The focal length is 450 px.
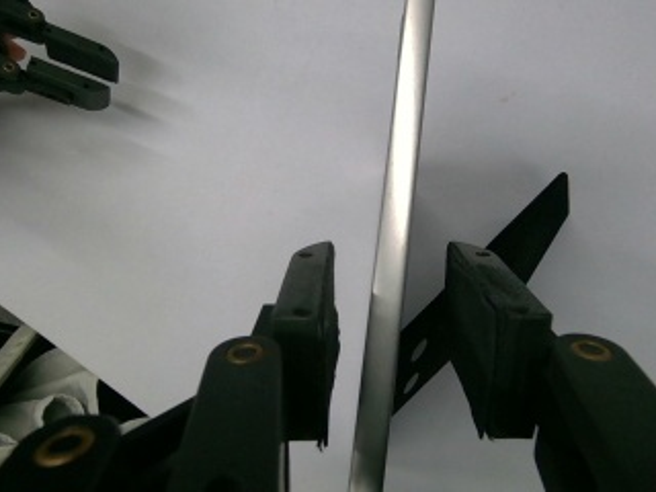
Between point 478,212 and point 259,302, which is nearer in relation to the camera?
point 478,212

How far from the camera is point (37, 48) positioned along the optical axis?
351 millimetres

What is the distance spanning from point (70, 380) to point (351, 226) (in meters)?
0.289

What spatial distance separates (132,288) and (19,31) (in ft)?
0.547

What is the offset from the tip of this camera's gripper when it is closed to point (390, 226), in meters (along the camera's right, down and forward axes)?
(-0.003, -0.010, -0.026)

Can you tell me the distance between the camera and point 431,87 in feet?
0.821

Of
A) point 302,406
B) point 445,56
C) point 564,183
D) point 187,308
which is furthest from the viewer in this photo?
point 187,308

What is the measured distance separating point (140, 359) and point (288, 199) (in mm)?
134

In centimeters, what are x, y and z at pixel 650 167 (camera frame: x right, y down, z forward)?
(15.9, -3.9, 20.9)

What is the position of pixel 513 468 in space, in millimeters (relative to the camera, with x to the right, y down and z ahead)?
(88, 106, 206)

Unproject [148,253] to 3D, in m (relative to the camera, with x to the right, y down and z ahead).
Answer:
(-0.114, 0.005, 0.291)

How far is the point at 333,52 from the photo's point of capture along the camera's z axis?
0.897ft

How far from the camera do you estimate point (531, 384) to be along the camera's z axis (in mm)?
72

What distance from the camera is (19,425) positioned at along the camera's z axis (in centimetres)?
38.3

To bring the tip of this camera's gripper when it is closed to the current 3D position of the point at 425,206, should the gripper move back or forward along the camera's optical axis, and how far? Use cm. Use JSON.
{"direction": "forward", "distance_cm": 12.8}

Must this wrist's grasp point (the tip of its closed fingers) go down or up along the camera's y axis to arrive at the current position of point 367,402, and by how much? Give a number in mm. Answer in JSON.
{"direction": "down", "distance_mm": 17}

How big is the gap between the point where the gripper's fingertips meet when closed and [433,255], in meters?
0.129

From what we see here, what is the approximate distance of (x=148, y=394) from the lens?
10.76 inches

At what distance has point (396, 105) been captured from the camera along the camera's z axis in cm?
9.0

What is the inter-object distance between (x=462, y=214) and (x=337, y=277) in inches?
3.00

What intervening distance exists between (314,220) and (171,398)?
136 millimetres

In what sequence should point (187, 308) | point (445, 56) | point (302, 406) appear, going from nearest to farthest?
point (302, 406) < point (445, 56) < point (187, 308)

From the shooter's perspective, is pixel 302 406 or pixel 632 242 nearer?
pixel 302 406

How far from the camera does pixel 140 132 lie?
1.014 ft

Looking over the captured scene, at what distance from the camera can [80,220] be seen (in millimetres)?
312

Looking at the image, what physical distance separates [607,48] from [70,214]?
34.6 centimetres

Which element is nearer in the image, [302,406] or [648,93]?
[302,406]
